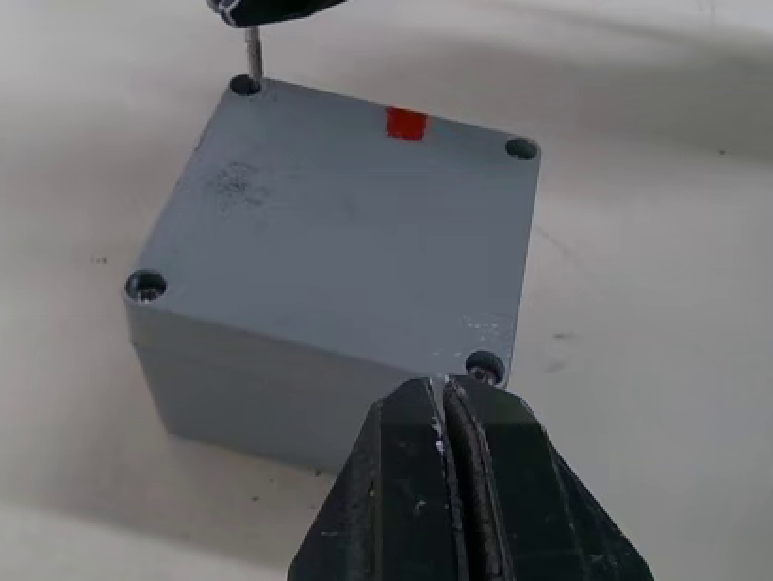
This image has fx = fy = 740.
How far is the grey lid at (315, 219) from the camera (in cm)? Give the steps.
Physical span ≈ 7.2 cm
Edge pixels: (175, 187), (522, 268)
Span in pixels = sqrt((522 - 175)^2 + (268 - 187)^2) = 356 px
Depth = focal length * physical span / span in pixels = 740 * 7.2 / 356 = 15.0 cm
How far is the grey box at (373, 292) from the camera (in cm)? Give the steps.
Physical span ≈ 7.2 cm
Edge pixels: (147, 241), (515, 324)
Span in pixels = sqrt((515 - 147)^2 + (324 - 241)^2) = 377 px
Depth = focal length * physical span / span in pixels = 740 * 7.2 / 377 = 14.1 cm
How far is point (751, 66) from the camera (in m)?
0.29
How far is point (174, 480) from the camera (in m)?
0.17
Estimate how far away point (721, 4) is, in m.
0.32
